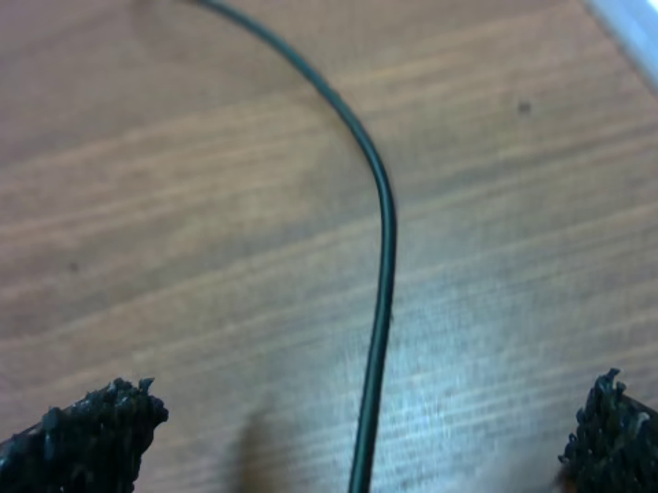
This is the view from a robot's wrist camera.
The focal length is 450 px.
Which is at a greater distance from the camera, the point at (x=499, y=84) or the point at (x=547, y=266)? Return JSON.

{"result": "point at (x=499, y=84)"}

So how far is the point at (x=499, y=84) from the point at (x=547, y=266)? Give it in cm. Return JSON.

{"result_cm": 8.0}

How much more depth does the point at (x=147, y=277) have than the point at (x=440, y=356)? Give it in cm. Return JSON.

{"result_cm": 4.5}

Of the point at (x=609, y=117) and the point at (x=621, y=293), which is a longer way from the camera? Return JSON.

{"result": "point at (x=609, y=117)"}

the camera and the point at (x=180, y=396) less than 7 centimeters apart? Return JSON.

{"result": false}

